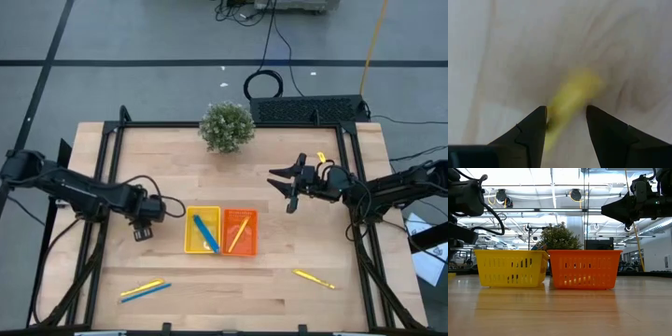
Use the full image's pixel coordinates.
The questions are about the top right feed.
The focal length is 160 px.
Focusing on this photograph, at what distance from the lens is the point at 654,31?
9.8 cm

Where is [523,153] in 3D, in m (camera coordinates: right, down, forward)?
(-0.012, 0.024, 0.052)

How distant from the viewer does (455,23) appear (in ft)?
0.34

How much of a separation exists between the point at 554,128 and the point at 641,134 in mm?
69

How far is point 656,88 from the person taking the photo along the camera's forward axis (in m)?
0.11

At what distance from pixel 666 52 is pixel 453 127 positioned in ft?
0.56

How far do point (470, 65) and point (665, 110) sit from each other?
144 millimetres

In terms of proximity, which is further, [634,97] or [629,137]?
[634,97]

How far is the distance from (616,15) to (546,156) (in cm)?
11.7

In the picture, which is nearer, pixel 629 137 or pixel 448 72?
pixel 629 137

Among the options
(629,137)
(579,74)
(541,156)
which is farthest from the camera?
(579,74)

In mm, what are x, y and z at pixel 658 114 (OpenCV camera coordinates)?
(71, 22, 113)

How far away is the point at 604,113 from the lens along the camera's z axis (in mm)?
91

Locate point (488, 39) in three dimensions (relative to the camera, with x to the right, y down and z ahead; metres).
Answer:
(-0.049, -0.030, 0.105)

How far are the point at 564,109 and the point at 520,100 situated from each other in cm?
3.4

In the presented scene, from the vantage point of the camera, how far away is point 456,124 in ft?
0.41

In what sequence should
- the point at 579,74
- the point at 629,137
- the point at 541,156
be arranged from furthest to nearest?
the point at 579,74 > the point at 541,156 > the point at 629,137

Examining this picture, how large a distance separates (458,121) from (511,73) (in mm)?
65

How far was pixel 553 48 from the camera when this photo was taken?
0.342 feet

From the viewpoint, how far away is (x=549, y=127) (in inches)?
4.75

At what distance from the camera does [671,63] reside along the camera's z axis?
4.05 inches

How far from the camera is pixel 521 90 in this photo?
11.4 cm

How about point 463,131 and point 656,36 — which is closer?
point 656,36
